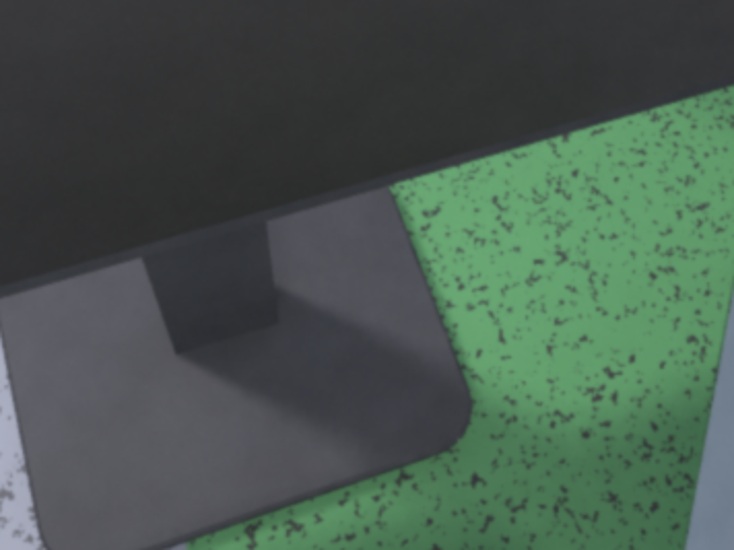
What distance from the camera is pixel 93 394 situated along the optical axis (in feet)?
1.995

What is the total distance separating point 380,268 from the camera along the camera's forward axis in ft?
2.094

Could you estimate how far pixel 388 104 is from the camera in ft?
1.443

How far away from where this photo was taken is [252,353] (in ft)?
2.028

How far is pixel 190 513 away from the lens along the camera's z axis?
58.5cm

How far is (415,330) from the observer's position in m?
0.624

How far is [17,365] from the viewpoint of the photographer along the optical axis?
2.013 ft

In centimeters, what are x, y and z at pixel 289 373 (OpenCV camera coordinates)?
(-3.9, 5.0, 61.4)

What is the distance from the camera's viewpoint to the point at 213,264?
53.7cm

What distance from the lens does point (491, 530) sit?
1.950ft

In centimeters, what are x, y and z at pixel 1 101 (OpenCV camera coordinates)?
(-11.3, -5.4, 36.3)

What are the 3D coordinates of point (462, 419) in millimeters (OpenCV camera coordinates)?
(49, 72, 605)
